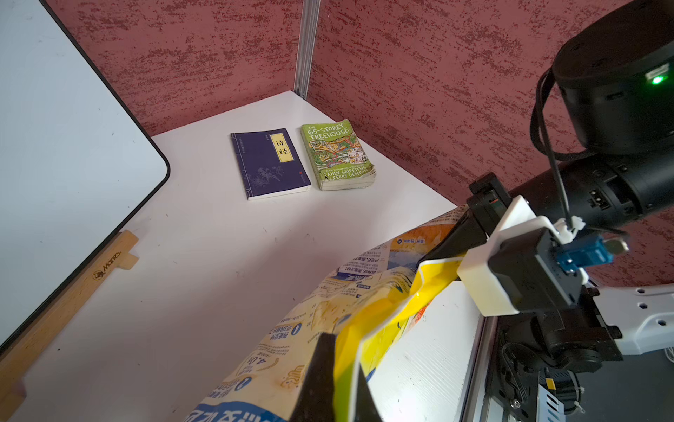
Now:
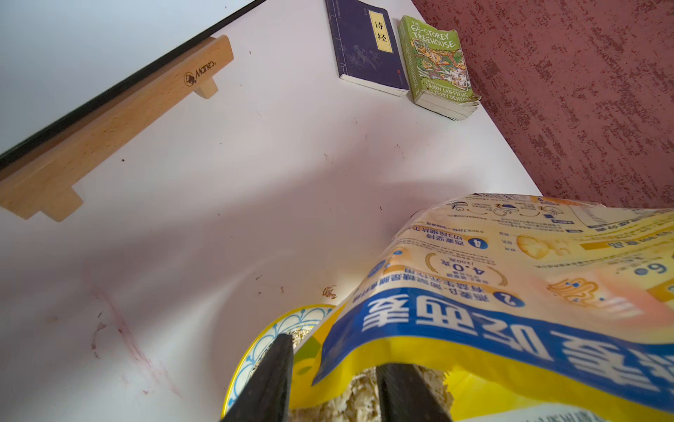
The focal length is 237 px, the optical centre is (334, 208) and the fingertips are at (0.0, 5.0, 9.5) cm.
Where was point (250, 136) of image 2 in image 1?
[167, 285]
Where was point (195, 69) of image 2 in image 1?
[102, 265]
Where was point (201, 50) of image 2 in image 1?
[106, 250]
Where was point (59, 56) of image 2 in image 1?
out of view
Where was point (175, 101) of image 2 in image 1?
[91, 292]
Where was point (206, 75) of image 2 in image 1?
[116, 261]
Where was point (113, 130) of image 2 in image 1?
[35, 341]
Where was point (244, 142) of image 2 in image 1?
[161, 292]
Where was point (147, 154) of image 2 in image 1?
[79, 336]
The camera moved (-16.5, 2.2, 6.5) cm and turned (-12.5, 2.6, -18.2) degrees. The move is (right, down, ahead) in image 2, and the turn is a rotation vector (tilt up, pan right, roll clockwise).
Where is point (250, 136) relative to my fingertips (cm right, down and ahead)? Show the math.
Same point in image 1: (167, 285)
Lens distortion: small
With the camera's turn undone = (167, 285) rotated by (12.5, -2.6, 18.2) degrees = (146, 176)
Disparity in x = 146 - 250 = -104 px
Pixels from centre = 146 - 334 = -188 px
Depth = (focal length × move right - pixels from centre × move ahead) / disparity = (237 × (-16.5) - (-188) × 6.5) / (-104) = (-3910.5 - (-1222)) / (-104) = -2688.5 / (-104) = 25.9 cm
Right of the camera ≈ -9.2 cm
Down from the camera ≈ -7.3 cm
Offset = (right, down, depth) - fingertips = (-9.2, -7.3, 25.9) - (0.0, 5.0, 9.5) = (-9.2, -12.3, 16.4) cm
Between the fingers? no
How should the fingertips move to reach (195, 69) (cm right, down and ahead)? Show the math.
Same point in image 1: (102, 265)
Lens distortion: small
With the camera's turn undone = (102, 265) rotated by (12.5, -2.6, 18.2) degrees = (80, 134)
Disparity in x = 80 - 195 = -115 px
Pixels from centre = 80 - 334 = -254 px
Depth = (focal length × move right - pixels from centre × move ahead) / disparity = (237 × (-16.5) - (-254) × 6.5) / (-115) = (-3910.5 - (-1651)) / (-115) = -2259.5 / (-115) = 19.6 cm
Right of the camera ≈ -11.5 cm
Down from the camera ≈ -10.8 cm
Offset = (right, down, depth) - fingertips = (-11.5, -10.8, 19.6) - (0.0, 5.0, 9.5) = (-11.5, -15.8, 10.1) cm
Between the fingers? no
